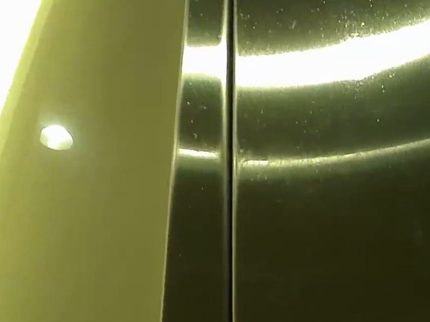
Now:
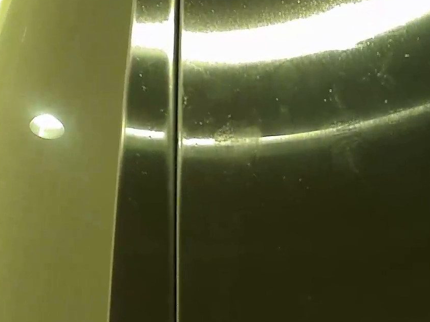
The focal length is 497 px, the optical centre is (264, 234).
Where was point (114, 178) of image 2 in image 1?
[166, 195]
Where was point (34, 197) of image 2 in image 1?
[76, 211]
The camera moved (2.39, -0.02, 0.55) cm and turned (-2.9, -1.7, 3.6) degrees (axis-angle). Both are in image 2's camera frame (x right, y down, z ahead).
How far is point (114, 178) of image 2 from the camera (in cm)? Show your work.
Match in image 1: (166, 195)
Lens distortion: small
Corrected for the turn = (166, 195) rotated by (2.9, 1.7, -3.6) degrees = (178, 176)
Parallax in x = 178 - 114 = 64 px
Pixels from centre = 178 - 264 = -86 px
Depth = (focal length * move right - pixels from centre * move ahead) / parallax = (497 * 2.39 - (-86) * 0.55) / 64 = (1187.83 - (-47.3)) / 64 = 1235.13 / 64 = 19.3 cm
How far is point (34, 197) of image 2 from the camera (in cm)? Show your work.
Match in image 1: (76, 211)
Lens distortion: too large to triangulate
Depth: about 21.6 cm
